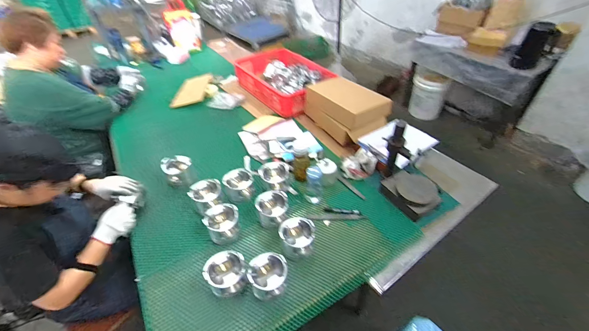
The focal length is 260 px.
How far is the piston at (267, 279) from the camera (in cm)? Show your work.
Endpoints: (266, 252), (266, 300)
Real span ≈ 14.2 cm
Apparent span = 300 − 252 = 48 px
Distance from the camera = focal length × real span / apparent span = 260 × 14.2 / 48 = 76.9 cm
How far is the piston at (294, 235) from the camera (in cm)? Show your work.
Endpoints: (293, 216), (293, 259)
Real span ≈ 14.4 cm
Apparent span = 259 − 216 = 43 px
Distance from the camera = focal length × real span / apparent span = 260 × 14.4 / 43 = 87.1 cm
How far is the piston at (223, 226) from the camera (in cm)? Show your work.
Endpoints: (221, 203), (221, 245)
Real span ≈ 14.8 cm
Apparent span = 245 − 203 = 42 px
Distance from the camera = focal length × real span / apparent span = 260 × 14.8 / 42 = 91.6 cm
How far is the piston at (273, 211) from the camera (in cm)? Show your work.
Endpoints: (271, 190), (271, 228)
Real span ≈ 13.8 cm
Apparent span = 228 − 190 = 38 px
Distance from the camera = focal length × real span / apparent span = 260 × 13.8 / 38 = 94.4 cm
